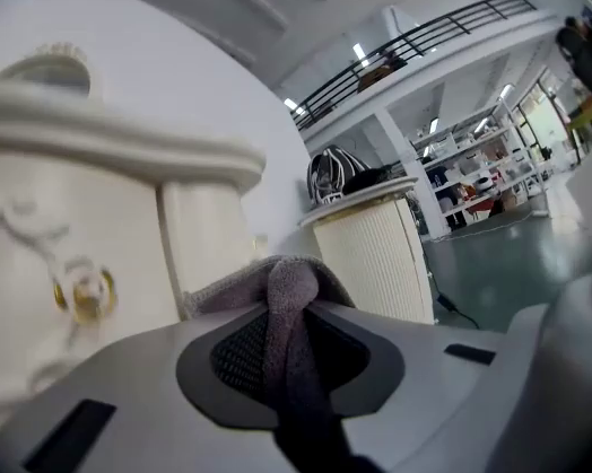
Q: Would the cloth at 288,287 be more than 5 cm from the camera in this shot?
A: Yes.
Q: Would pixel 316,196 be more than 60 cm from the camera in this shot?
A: Yes.
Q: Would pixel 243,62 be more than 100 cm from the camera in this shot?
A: Yes.
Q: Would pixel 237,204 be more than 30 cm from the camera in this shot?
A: No.
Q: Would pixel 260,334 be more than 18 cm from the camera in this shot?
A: No.
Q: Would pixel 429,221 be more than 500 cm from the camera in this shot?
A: No.
